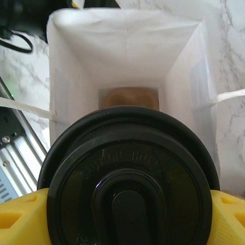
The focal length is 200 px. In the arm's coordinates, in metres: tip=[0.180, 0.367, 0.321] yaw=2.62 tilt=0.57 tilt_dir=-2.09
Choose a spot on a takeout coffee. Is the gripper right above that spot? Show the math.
Takeout coffee: pixel (127, 169)
Where the gripper would land: (128, 200)
Offset right in the image ~ 0.000 m
Offset up in the image ~ 0.016 m
Image right, in the arm's axes = (cos(yaw), sin(yaw)) = (cos(2.62), sin(2.62)) = (-0.867, 0.498)
Image up, in the arm's axes = (-sin(yaw), cos(yaw)) = (-0.498, -0.867)
Move = offset right * image right + offset up * image up = 0.000 * (-0.867, 0.498) + 0.016 * (-0.498, -0.867) = (-0.008, -0.014) m
Target = tip + move = (0.180, 0.367) + (-0.008, -0.014) = (0.172, 0.353) m
Length of the move = sqrt((-0.008)**2 + (-0.014)**2) = 0.016 m
Lined up (within 0.02 m)? 0.016 < 0.02, so yes
